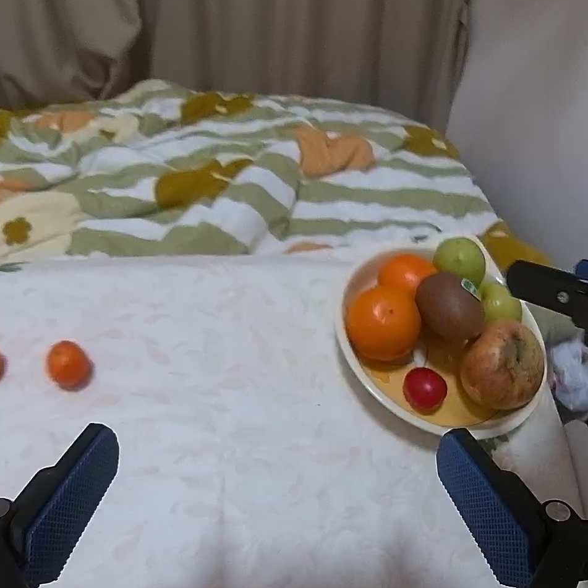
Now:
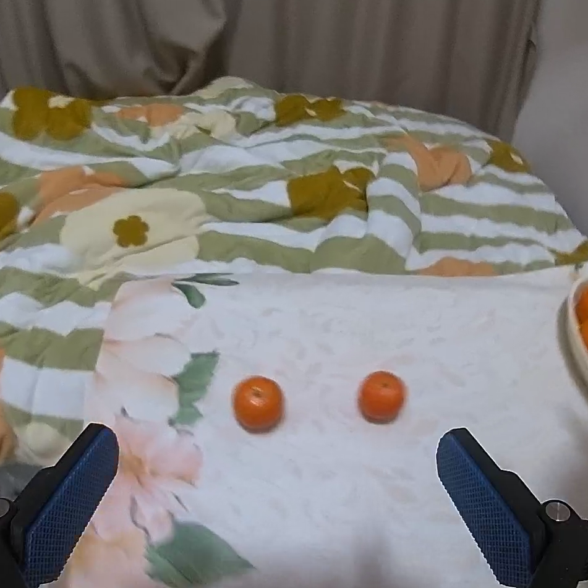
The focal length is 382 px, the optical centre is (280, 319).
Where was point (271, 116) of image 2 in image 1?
[176, 116]
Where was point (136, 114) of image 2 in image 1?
[49, 122]
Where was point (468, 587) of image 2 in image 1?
[112, 573]
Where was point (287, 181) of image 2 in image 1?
[159, 177]
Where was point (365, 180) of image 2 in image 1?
[238, 170]
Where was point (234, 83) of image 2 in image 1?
[152, 86]
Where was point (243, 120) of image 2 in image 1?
[147, 122]
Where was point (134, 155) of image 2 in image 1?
[41, 161]
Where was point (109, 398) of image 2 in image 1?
out of view
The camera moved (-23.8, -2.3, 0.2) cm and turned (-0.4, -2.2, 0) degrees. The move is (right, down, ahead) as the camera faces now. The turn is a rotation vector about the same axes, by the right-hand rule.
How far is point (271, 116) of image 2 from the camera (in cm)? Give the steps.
In image 1: (176, 116)
Lens distortion: too large to triangulate
Depth ≈ 96.5 cm
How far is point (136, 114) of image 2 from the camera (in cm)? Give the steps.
In image 1: (49, 122)
Lens distortion: too large to triangulate
Depth ≈ 84.7 cm
